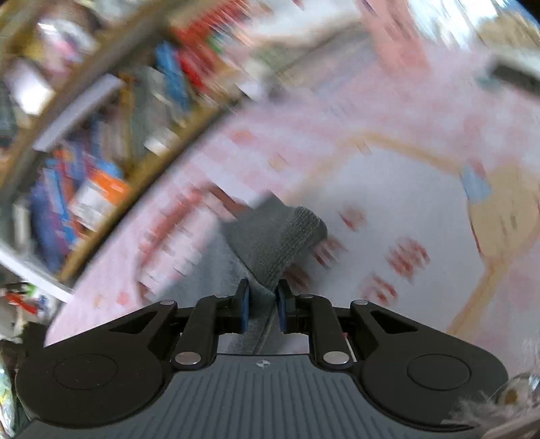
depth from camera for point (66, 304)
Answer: about 494 millimeters
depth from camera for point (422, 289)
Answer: about 146 millimeters
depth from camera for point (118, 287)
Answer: about 373 millimeters
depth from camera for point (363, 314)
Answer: about 77 millimeters
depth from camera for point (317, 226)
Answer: about 150 millimeters
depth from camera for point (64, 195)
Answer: about 481 millimeters
